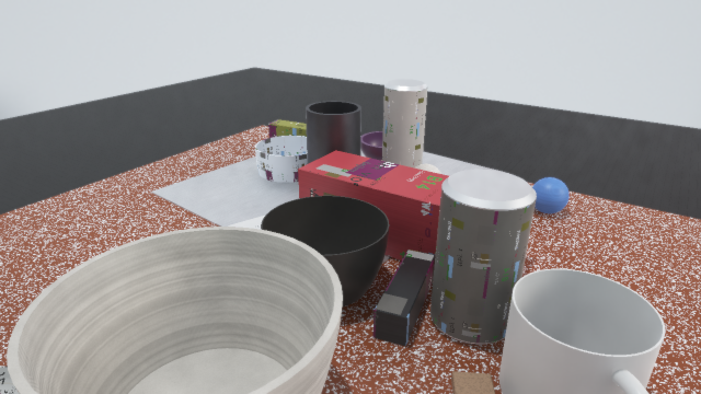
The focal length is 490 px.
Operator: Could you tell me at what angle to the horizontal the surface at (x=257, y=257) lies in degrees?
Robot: 80
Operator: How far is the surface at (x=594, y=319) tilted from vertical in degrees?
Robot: 1
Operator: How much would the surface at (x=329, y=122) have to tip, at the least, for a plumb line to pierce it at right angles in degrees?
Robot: 90
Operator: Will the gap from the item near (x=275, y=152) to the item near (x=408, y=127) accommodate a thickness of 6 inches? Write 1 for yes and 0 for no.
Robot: 0
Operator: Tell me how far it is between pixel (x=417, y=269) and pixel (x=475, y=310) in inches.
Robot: 3
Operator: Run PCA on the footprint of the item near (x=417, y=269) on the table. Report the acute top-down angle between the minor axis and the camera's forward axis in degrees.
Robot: 68
